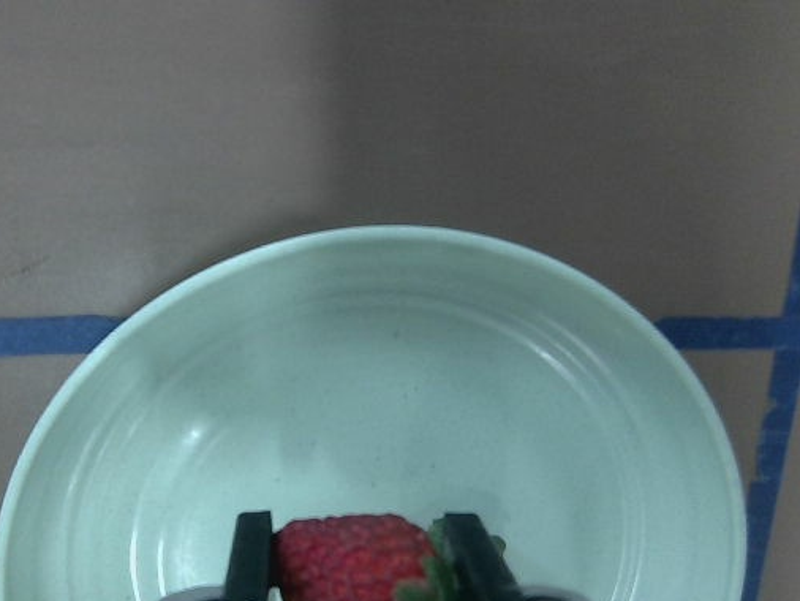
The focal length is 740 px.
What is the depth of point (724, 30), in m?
0.19
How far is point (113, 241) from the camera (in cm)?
19.0
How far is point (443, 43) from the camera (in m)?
0.18
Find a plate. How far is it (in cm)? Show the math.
Location: (419, 372)
Opposite edges: (28, 443), (722, 426)
Size in pixels = √((722 − 28)² + (443 − 426)²) = 694 px
Real size ≈ 17.2 cm
Depth = focal length × real size / size in pixels = 740 × 17.2 / 694 = 18.3 cm
